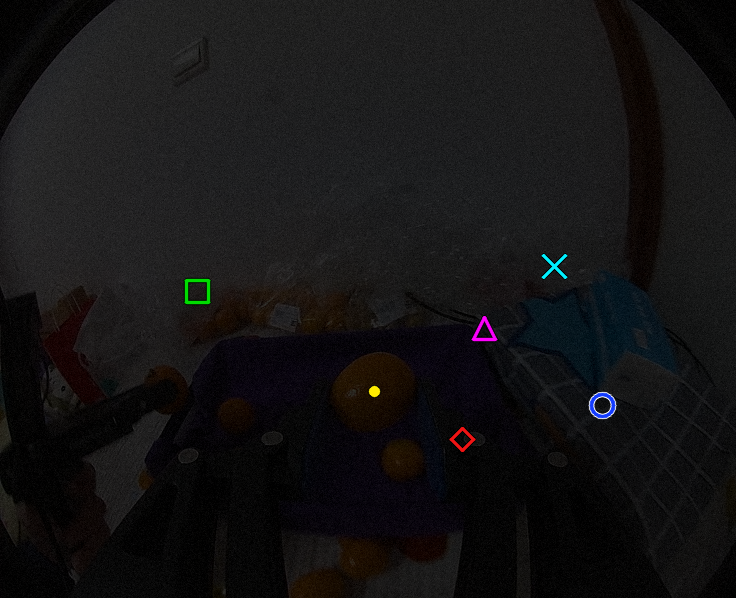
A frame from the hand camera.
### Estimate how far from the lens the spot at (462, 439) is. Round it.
8 centimeters

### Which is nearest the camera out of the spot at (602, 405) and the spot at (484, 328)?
The spot at (602, 405)

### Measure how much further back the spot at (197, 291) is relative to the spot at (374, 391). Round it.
28 centimeters

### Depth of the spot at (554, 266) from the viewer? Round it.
38 centimeters

